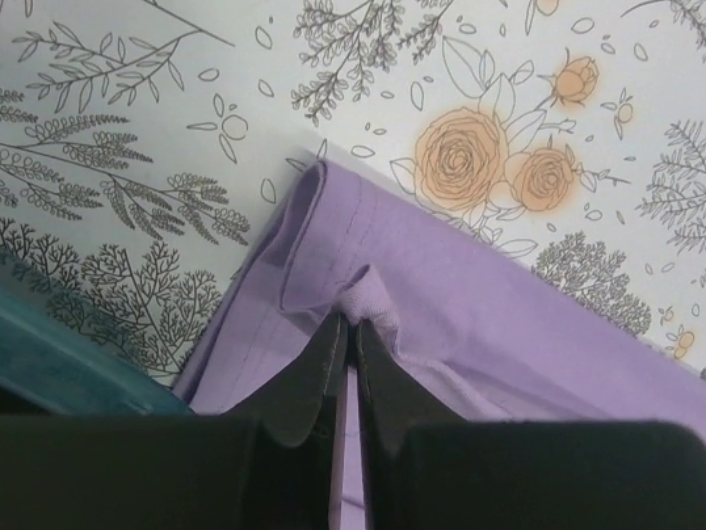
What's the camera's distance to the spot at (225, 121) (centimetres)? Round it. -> 17
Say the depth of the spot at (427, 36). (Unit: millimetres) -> 176
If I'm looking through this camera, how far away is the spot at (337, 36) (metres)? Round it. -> 0.17
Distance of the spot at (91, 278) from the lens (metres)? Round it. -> 0.17
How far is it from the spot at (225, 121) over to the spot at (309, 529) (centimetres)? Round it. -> 14
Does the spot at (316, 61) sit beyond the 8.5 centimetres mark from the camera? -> Yes.
